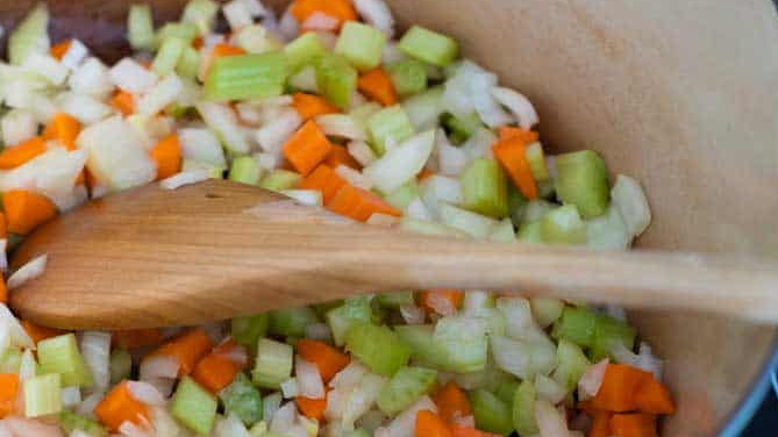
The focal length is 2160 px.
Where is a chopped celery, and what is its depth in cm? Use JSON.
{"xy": [247, 77], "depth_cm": 47.7}
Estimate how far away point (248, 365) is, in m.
0.450
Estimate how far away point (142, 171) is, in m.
0.471
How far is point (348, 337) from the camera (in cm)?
44.3
